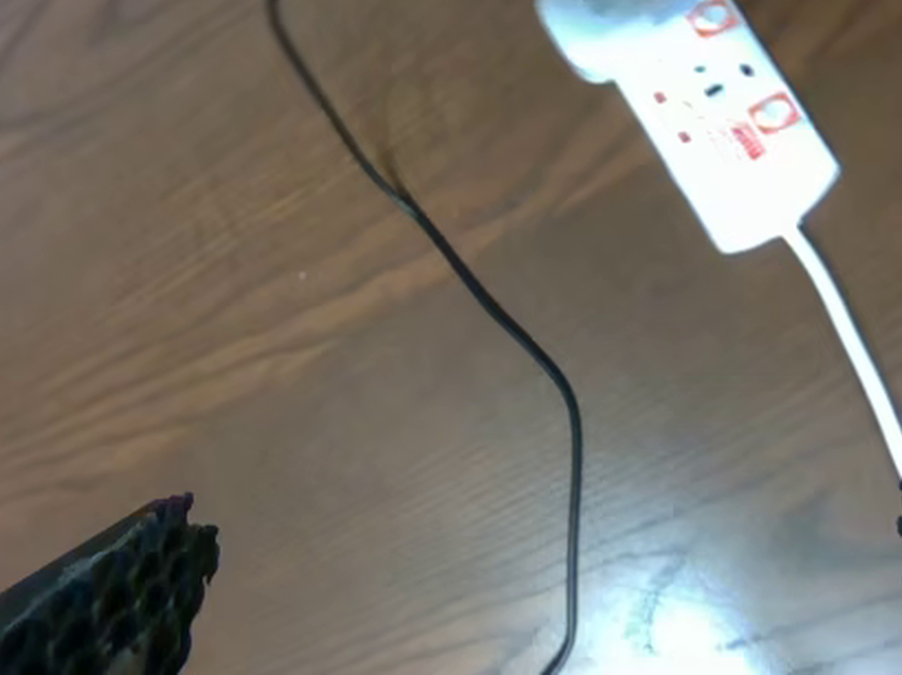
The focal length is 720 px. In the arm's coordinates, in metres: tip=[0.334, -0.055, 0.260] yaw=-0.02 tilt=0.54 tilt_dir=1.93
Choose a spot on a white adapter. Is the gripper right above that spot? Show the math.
White adapter: at (647, 25)
Spot straight below the gripper: (646, 383)
Error right in the image ~ 0.005 m
Error up in the image ~ 0.158 m
Image right, in the arm's axes = (cos(yaw), sin(yaw)) = (cos(-0.02), sin(-0.02)) = (1.000, -0.020)
Image up, in the arm's axes = (-sin(yaw), cos(yaw)) = (0.020, 1.000)
Move = error right * image right + error up * image up = 0.005 * (1.000, -0.020) + 0.158 * (0.020, 1.000) = (0.008, 0.158) m
Target = tip + move = (0.334, -0.055) + (0.008, 0.158) = (0.342, 0.103) m
Distance to move = sqrt(0.008**2 + 0.158**2) = 0.158 m
Lined up (within 0.02 m)? 0.158 >= 0.02, so no
